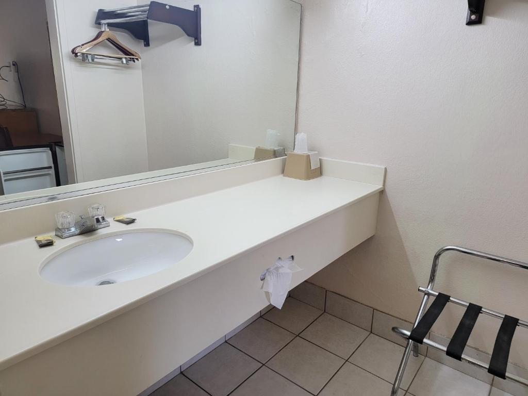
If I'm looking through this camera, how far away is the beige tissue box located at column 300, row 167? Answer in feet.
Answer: 7.1 ft.
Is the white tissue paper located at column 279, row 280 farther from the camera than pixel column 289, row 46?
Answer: No.
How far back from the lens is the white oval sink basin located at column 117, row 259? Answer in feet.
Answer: 4.9 ft.
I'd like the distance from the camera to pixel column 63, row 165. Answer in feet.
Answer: 5.0 ft.
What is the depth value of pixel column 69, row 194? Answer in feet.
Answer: 5.0 ft.
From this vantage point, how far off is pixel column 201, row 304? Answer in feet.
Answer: 4.3 ft.
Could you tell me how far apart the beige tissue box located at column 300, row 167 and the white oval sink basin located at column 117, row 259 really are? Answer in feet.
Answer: 3.1 ft.
